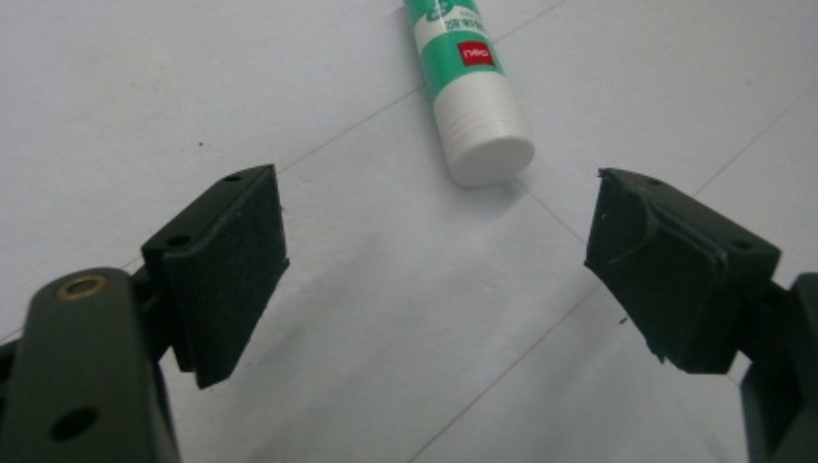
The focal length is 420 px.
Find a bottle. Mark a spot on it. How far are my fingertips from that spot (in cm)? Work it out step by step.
Where the fingertips would meet: at (427, 213), depth ≈ 10.8 cm
Bottle: at (485, 130), depth ≈ 11.7 cm
Forward = object depth - fingertip depth = 11.7 - 10.8 = 0.9 cm
Right of the fingertips ≈ 1.6 cm
Down from the fingertips ≈ -2.4 cm
Straight-line distance = √(forward² + right² + down²) = √(0.9² + 1.6² + (-2.4)²) = 3.0 cm
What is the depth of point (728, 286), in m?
0.066
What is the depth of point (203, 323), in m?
0.071
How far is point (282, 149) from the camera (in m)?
0.142
